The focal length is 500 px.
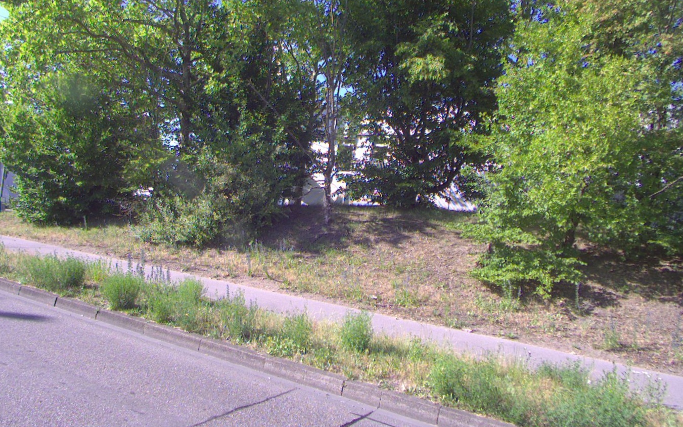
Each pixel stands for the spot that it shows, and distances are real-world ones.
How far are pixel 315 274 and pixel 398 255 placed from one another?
2173 millimetres

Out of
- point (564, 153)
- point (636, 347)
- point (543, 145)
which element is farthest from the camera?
point (564, 153)

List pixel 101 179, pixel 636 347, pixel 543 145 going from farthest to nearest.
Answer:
pixel 101 179 > pixel 543 145 > pixel 636 347

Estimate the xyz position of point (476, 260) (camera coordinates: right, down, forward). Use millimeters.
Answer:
(2960, 1015, 11299)

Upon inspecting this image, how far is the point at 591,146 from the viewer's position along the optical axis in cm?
892

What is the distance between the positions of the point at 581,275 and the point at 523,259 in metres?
1.04

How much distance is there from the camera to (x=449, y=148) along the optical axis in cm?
1434

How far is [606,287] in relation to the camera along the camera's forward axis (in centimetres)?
1030

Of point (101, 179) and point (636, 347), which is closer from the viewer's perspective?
point (636, 347)

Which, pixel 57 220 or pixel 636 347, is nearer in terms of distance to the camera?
pixel 636 347

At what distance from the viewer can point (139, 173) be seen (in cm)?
1526

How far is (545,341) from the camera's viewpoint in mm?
8474

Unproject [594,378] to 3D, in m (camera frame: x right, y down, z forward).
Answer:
(2.77, 1.75, 5.70)

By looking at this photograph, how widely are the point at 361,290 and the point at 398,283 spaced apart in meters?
0.89

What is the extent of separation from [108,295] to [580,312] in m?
8.14

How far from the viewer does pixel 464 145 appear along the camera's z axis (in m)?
12.3

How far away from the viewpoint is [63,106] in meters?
15.6

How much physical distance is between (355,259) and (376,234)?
1.56m

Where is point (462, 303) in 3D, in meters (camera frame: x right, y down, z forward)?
(2.34, 1.69, 9.90)

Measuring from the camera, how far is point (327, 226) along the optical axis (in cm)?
1433

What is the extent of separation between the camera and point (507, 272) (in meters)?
10.3

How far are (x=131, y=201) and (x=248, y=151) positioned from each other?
5263mm

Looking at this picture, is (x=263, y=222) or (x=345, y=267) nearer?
(x=345, y=267)
